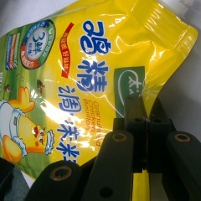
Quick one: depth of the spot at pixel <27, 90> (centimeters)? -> approximately 15.4 cm
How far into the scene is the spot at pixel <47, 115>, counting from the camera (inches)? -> approximately 5.2 in
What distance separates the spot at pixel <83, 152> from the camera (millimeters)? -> approximately 113 mm
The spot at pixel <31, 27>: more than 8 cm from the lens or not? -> yes
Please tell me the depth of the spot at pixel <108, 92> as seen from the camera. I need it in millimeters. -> approximately 101 mm
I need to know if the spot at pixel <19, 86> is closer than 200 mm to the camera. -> yes
